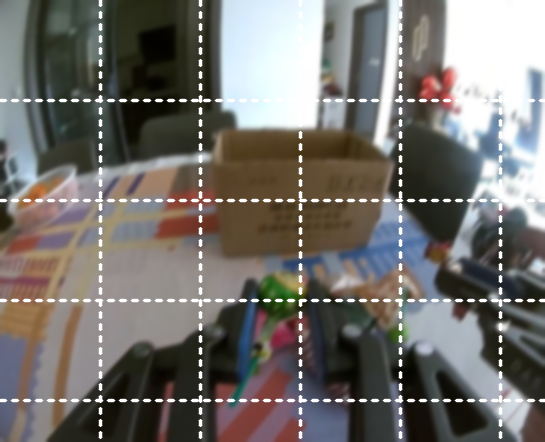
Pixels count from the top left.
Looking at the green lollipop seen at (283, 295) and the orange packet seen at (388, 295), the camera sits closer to the green lollipop.
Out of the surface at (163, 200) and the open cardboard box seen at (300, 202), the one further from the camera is the surface at (163, 200).
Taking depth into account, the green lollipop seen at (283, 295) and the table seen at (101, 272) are 34.9 cm apart.
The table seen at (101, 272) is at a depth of 30.8 cm.
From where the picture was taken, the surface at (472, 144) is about 251.4 cm away.
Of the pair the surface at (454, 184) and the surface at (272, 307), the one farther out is the surface at (454, 184).
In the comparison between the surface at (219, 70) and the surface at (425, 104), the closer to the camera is the surface at (219, 70).
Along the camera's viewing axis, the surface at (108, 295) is 27.7 cm out.
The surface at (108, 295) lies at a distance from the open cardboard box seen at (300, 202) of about 30.2 cm.
